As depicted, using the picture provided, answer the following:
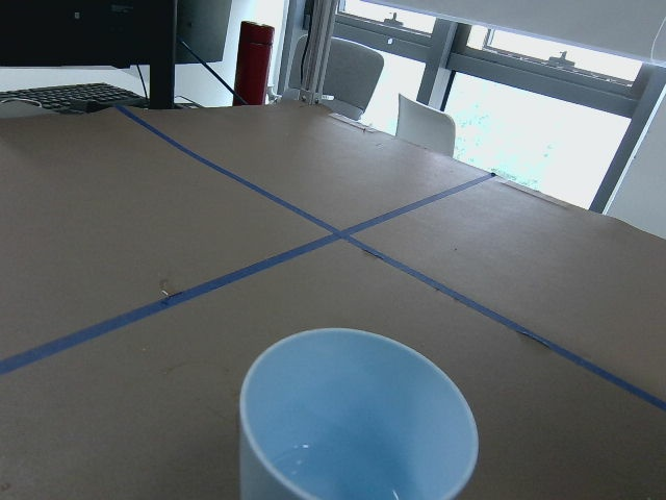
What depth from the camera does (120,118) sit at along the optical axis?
0.63 meters

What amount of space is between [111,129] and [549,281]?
1.716ft

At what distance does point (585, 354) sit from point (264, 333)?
238mm

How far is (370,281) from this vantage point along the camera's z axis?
0.39 meters

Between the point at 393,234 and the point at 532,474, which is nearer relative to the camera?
the point at 532,474

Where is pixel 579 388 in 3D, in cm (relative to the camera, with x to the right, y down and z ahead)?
(16.4, 9.3, 31.9)

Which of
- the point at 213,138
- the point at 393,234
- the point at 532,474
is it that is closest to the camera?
the point at 532,474

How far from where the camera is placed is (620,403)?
1.029ft

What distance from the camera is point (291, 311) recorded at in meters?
0.33

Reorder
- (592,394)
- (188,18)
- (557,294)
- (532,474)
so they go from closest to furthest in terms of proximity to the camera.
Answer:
(532,474) → (592,394) → (557,294) → (188,18)

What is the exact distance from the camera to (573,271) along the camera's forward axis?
0.49m

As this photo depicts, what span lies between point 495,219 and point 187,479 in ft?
1.58

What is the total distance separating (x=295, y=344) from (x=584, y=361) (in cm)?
25.1

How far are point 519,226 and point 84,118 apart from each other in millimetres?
555

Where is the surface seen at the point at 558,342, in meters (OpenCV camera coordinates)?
(0.171, 0.071, 0.365)

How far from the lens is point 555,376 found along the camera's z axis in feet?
1.07

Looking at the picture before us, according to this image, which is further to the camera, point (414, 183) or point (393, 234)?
point (414, 183)

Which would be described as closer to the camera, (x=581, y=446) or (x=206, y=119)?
(x=581, y=446)

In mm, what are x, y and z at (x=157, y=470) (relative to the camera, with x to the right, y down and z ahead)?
(-75, 94, 204)

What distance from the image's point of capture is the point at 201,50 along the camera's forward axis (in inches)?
37.23

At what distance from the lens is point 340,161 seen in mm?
664

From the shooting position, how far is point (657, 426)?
0.983 ft

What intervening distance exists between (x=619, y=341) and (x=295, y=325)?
0.867ft
